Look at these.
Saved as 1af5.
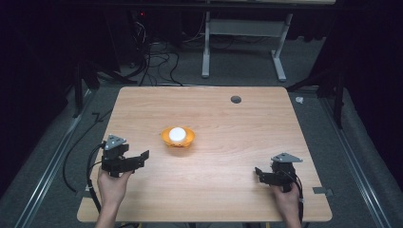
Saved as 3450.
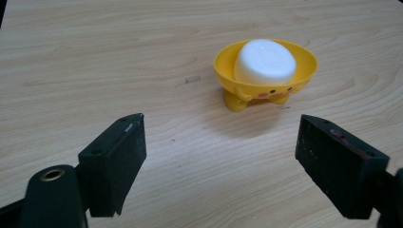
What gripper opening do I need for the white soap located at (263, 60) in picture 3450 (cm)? roughly 6.5 cm
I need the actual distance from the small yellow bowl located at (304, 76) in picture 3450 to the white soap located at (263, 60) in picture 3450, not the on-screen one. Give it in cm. roughly 5.6 cm
